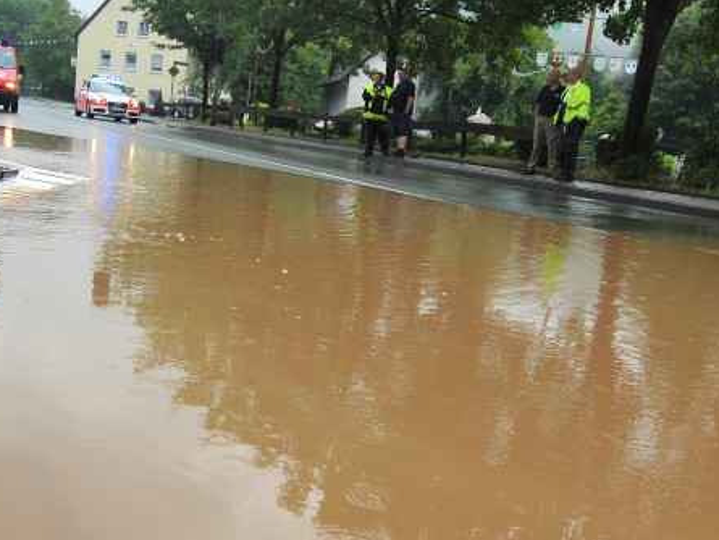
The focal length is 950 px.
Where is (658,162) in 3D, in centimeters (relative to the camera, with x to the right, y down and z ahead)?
(598, -217, 1998)

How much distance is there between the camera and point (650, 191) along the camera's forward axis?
1782 centimetres

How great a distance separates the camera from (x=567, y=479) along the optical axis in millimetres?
2984

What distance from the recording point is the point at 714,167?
60.9 feet

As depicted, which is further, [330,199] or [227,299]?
[330,199]

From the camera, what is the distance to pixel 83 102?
1440 inches

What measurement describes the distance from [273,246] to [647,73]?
14.7 m

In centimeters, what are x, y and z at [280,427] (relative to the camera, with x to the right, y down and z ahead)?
(-26, 52, 314)

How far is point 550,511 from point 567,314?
9.86ft

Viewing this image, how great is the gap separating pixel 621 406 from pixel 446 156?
854 inches

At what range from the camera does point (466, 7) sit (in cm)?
2695

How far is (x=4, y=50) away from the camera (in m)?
31.5

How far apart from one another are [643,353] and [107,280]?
9.20 ft

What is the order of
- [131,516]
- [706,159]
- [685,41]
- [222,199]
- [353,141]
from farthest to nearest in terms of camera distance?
[353,141] → [685,41] → [706,159] → [222,199] → [131,516]

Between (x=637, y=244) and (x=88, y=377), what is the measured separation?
723 centimetres

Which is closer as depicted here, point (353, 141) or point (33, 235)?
point (33, 235)

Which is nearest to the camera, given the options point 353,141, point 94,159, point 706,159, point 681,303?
point 681,303

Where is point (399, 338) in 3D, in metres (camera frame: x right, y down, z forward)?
(0.19, 0.33, 4.57)

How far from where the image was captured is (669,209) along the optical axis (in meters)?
15.2

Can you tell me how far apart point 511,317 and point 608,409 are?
1.59 m

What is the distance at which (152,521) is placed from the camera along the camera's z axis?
2.33m

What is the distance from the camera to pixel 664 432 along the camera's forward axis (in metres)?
3.57

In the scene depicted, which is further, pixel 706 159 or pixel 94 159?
pixel 706 159
